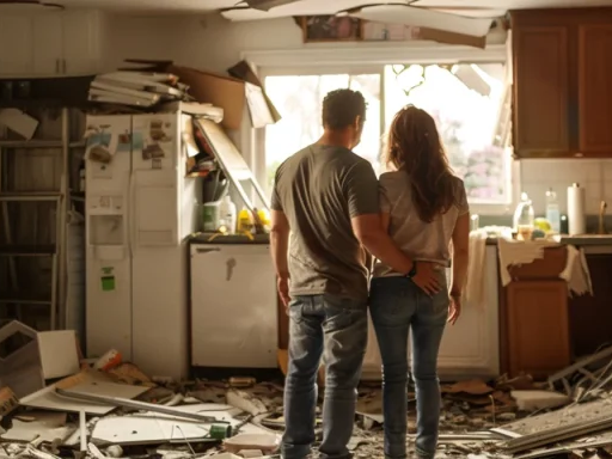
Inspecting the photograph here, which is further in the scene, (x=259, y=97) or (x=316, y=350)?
(x=259, y=97)

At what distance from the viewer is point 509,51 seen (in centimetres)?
482

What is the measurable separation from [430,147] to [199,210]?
244 centimetres

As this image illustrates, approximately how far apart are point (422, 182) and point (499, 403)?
5.75ft

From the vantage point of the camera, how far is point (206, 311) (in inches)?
188

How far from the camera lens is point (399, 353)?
286 cm

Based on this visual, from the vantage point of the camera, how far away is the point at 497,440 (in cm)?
358

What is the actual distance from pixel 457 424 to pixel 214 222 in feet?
6.08

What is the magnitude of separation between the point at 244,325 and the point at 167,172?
2.88ft

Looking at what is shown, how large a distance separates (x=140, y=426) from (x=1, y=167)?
1.95m

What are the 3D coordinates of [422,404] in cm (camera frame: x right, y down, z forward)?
(39, 58, 296)

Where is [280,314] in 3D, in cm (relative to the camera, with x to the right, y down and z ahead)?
(-13, 44, 471)

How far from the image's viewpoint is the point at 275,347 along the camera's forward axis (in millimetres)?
4724

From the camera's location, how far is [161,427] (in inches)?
152

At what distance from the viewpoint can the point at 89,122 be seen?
476cm

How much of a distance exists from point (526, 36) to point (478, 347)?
1.66 meters

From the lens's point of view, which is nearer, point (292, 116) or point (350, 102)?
point (350, 102)

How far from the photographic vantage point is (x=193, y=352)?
483 cm

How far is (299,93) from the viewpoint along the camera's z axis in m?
5.29

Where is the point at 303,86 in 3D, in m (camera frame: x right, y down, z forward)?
(-0.01, -0.83, 5.27)

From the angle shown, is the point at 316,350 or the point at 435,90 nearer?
the point at 316,350
